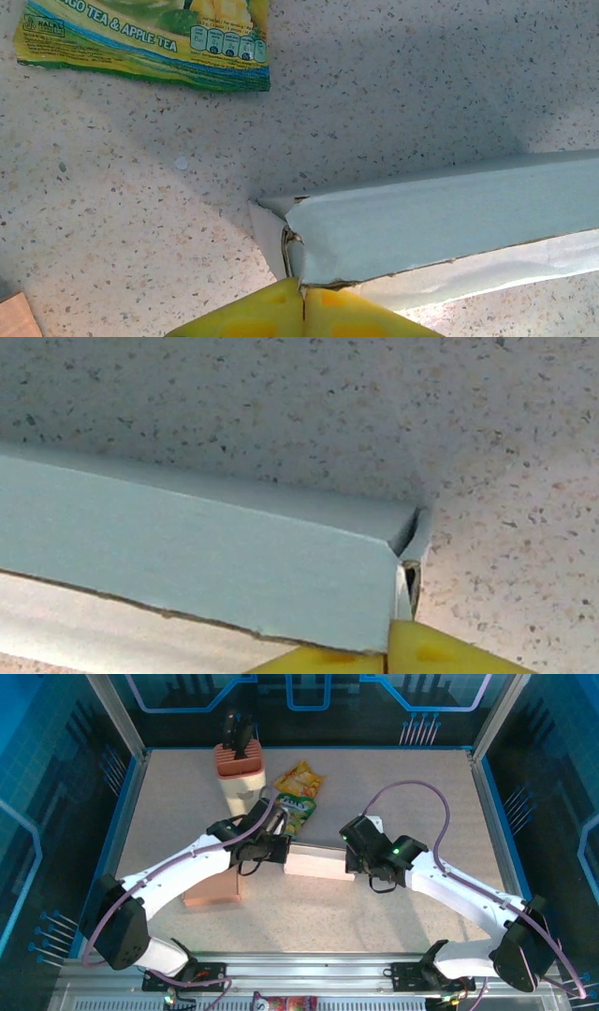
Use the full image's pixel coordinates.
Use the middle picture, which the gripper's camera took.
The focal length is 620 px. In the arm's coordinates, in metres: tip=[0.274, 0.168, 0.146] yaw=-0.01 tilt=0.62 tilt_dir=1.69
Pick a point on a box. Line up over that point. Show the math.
Box: pixel (140, 540)
Going straight down, the gripper lands at: (419, 581)
Error right in the picture: about -0.040 m
Error up in the picture: about 0.018 m
Picture right, in the arm's axes = (cos(yaw), sin(yaw)) = (cos(-0.01), sin(-0.01)) = (1.000, -0.010)
Picture up, in the arm's axes = (-sin(yaw), cos(yaw)) = (0.010, 1.000)
Move = error right * picture right + error up * picture up = -0.040 * (1.000, -0.010) + 0.018 * (0.010, 1.000) = (-0.040, 0.018) m
Target = tip + move = (0.274, 0.168) + (-0.040, 0.018) = (0.234, 0.186) m
Length of the move = sqrt((-0.040)^2 + 0.018^2) = 0.044 m
Already lined up (within 0.02 m)? 0.044 >= 0.02, so no
